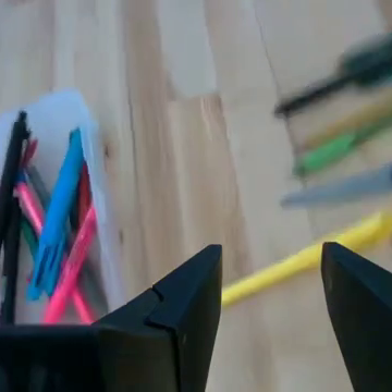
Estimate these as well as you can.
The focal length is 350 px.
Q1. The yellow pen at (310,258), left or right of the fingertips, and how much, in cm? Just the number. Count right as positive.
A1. 3.3

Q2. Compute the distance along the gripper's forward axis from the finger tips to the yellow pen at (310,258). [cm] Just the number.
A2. 10.1

